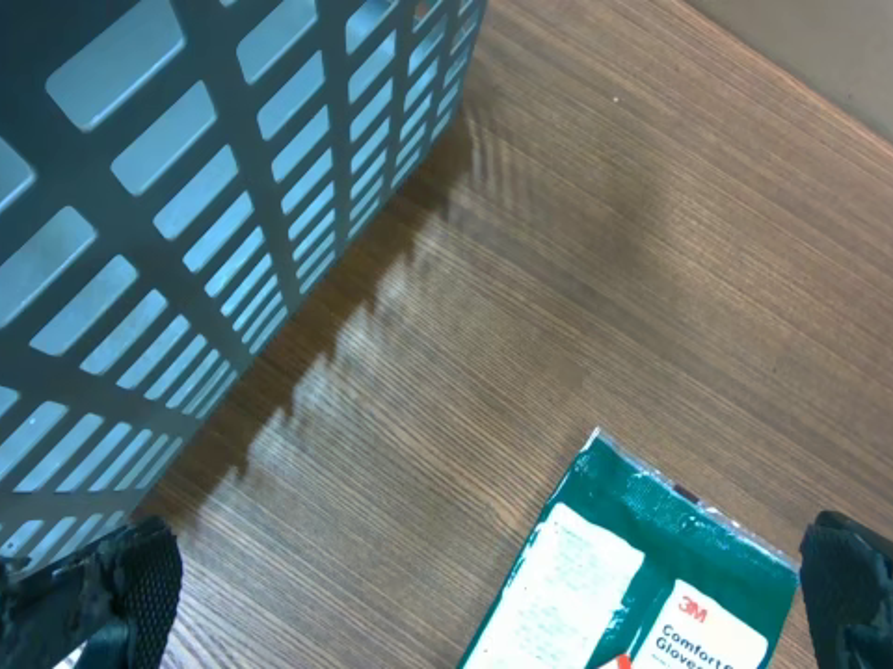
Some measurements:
What lateral offset separates the grey basket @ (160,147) from the gripper's fingertips?
My estimate is 7.0 centimeters left.
Tell me how much farther the gripper must advance to line up with the grey basket.
Roughly 6.1 centimeters ahead of the tips.
In the gripper frame, how far must I translate up or down so I'm aligned with the grey basket?
That's 5.2 centimeters up, gripper frame.
